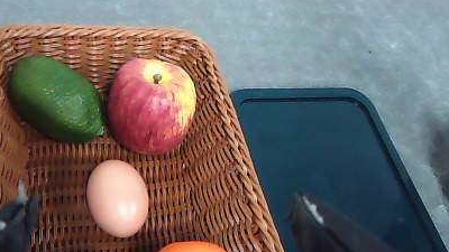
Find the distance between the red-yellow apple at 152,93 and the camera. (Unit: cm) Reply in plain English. From where the picture was taken, the red-yellow apple at 152,93 is about 38.0 cm away.
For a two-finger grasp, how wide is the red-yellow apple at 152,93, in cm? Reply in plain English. The real width of the red-yellow apple at 152,93 is roughly 6.7 cm.
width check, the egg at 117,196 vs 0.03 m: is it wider yes
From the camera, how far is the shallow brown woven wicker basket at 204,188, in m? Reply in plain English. Measured from the camera, the shallow brown woven wicker basket at 204,188 is 0.406 m away.
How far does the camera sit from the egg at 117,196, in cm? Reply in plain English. The z-distance from the camera to the egg at 117,196 is 35.7 cm.
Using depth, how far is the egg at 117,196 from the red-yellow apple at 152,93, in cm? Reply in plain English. The 3D distance between the egg at 117,196 and the red-yellow apple at 152,93 comes to 7.9 cm.
